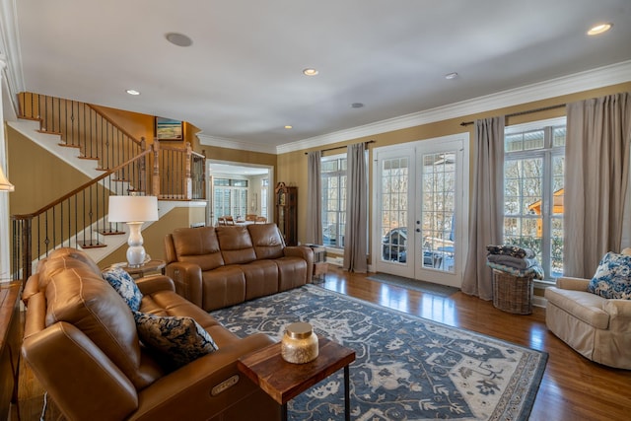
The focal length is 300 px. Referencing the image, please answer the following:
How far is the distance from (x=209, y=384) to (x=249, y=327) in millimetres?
1945

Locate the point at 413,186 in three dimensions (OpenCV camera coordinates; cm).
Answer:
(165, -40, 505)

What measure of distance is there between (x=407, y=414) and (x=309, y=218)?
16.5ft

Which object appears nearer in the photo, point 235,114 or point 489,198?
point 489,198

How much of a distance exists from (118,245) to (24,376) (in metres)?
2.31

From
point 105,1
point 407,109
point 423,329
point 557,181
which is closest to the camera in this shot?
point 105,1

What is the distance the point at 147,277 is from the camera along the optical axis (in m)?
2.89

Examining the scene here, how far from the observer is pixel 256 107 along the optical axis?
4.59 meters

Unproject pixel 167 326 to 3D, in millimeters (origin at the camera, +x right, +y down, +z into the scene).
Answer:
(-675, 529, 1363)

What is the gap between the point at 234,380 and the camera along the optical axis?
1.33 metres

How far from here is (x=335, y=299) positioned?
399 cm

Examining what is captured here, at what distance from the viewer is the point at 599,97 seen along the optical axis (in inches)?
130

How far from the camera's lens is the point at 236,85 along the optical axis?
147 inches

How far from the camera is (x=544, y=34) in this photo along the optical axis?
8.47ft

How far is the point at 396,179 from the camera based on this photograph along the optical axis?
5.30 metres

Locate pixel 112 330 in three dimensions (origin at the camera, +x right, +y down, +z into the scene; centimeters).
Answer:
(-79, 47, 117)

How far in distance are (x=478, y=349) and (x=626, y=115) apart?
290 centimetres

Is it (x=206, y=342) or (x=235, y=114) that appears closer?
(x=206, y=342)

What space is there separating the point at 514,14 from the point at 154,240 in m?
5.41

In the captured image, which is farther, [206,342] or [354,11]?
[354,11]

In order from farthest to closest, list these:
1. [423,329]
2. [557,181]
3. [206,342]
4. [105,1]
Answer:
[557,181] > [423,329] > [105,1] > [206,342]

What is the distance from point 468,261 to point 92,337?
170 inches

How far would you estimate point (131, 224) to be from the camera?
10.6 ft
